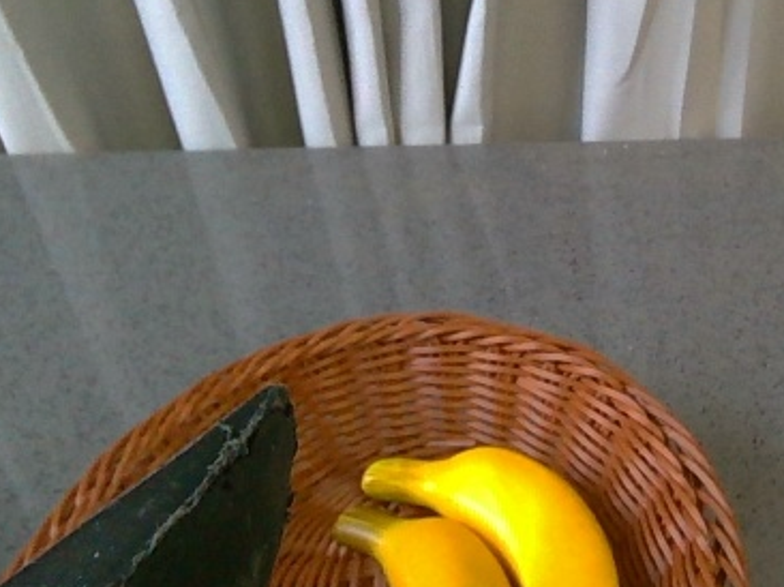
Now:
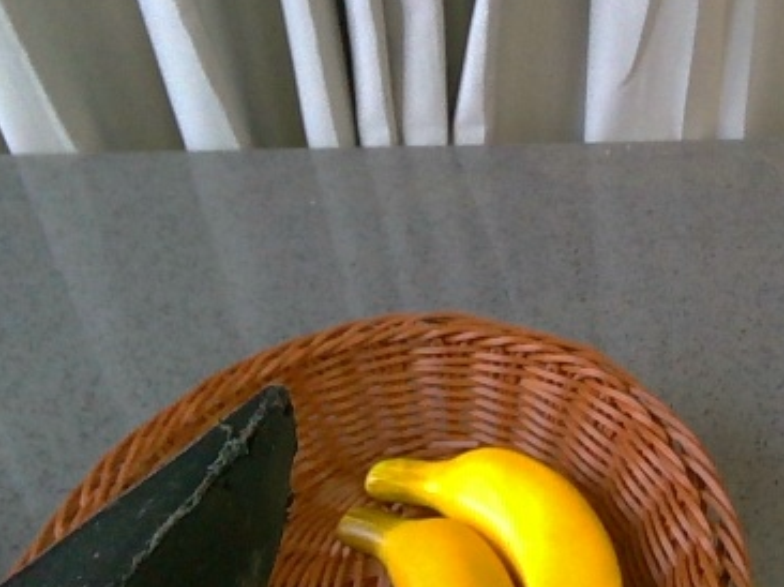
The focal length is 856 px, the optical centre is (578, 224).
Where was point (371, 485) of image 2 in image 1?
[368, 484]
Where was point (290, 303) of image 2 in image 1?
[287, 302]
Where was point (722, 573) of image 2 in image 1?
[719, 571]
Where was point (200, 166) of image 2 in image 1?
[197, 165]
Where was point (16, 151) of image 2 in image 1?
[12, 151]
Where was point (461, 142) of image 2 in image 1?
[458, 141]
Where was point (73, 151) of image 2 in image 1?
[70, 151]
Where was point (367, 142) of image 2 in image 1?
[364, 141]
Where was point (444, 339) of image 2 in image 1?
[441, 338]
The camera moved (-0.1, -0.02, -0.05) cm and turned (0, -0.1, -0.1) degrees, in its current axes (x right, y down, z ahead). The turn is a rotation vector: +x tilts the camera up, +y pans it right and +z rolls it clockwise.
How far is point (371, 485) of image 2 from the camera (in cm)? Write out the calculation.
In image 1: (368, 484)
Lens distortion: small
With the camera's turn undone = (368, 484) rotated by (0, 0.1, 0.1) degrees = (369, 484)
Parallax in x = 369 - 371 = -2 px, too small to triangulate
Estimated depth ~ 34.9 cm
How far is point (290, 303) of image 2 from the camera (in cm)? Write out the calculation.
In image 1: (287, 302)
Lens distortion: small
With the camera's turn undone = (287, 302) rotated by (0, 0.1, 0.1) degrees = (289, 301)
Parallax in y = 301 - 303 = -2 px, too small to triangulate
Estimated depth ~ 50.2 cm
